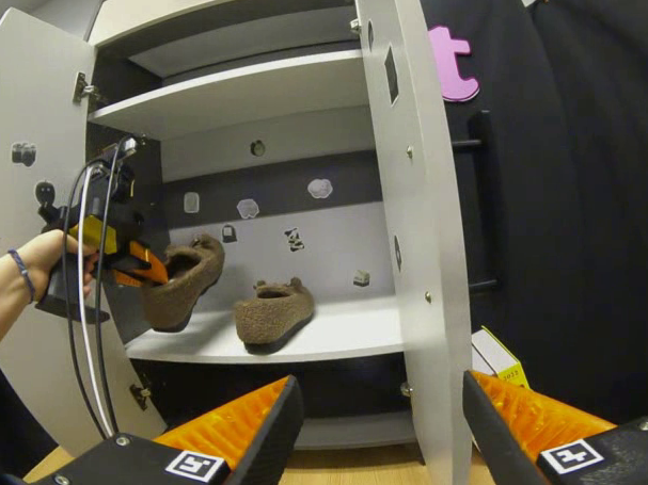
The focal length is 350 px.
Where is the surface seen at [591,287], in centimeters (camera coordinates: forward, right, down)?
(84.0, 84.8, 18.6)

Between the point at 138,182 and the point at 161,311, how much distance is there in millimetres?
350

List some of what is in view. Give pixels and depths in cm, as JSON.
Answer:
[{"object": "open shoe cabinet", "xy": [245, 55], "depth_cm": 67.4}]

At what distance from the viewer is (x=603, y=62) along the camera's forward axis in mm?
624

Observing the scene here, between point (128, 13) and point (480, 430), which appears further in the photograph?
point (128, 13)

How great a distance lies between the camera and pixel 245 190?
75.1 centimetres

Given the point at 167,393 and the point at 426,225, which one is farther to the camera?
the point at 167,393

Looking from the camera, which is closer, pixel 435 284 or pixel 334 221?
pixel 435 284

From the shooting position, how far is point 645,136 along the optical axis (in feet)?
1.87

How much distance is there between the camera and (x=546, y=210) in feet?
2.75

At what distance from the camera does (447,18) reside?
2.643 ft

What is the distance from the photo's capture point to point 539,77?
795 mm

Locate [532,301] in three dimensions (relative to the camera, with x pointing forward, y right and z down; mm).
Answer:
(862, 608, 212)

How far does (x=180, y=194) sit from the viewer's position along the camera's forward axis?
0.77 meters

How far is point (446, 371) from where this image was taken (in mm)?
192

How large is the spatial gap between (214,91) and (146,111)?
0.15 m

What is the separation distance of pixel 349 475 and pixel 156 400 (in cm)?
40.6

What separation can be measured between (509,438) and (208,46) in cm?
80.7
